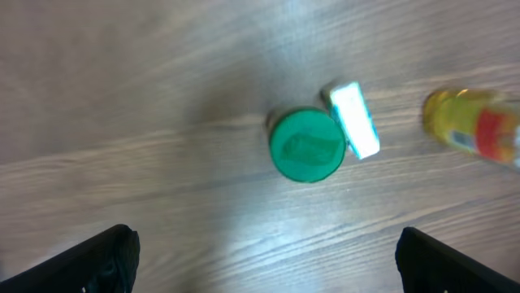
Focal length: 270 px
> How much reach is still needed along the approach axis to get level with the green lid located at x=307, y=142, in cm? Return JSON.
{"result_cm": 13.0}
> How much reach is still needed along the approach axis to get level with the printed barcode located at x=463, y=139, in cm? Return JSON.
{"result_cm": 15.2}
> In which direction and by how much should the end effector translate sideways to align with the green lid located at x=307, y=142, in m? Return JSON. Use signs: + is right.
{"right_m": 0.040}
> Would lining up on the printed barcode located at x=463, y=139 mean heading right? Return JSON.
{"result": true}
